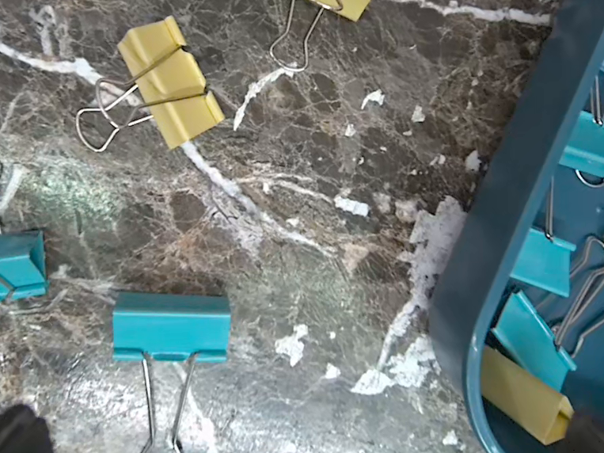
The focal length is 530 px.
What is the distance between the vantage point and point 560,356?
275 mm

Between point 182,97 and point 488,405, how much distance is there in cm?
18.7

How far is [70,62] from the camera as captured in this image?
23.0 cm

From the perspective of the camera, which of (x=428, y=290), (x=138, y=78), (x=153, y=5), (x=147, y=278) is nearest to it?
(x=138, y=78)

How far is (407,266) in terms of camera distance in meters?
0.274

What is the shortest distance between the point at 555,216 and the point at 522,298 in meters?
0.046

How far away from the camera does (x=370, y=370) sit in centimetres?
27.9

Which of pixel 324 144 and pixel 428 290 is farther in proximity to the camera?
pixel 428 290

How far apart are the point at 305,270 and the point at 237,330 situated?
0.136 ft

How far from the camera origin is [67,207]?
0.240m

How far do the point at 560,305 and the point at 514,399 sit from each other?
0.206 ft

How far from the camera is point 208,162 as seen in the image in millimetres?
248

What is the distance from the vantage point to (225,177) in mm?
251

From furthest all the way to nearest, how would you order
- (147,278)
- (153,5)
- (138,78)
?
(147,278) > (153,5) > (138,78)

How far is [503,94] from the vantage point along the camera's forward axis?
0.883ft

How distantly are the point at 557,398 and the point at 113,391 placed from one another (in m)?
0.196

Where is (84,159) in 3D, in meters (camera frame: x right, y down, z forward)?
(-0.098, -0.029, 0.238)

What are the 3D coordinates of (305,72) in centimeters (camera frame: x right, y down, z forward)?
(0.2, -7.0, 24.9)

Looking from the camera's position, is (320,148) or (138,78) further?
(320,148)

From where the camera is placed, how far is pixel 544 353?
0.272 metres

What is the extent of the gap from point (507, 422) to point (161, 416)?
156 millimetres

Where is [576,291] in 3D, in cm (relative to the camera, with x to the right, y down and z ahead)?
(14.4, 2.9, 28.9)
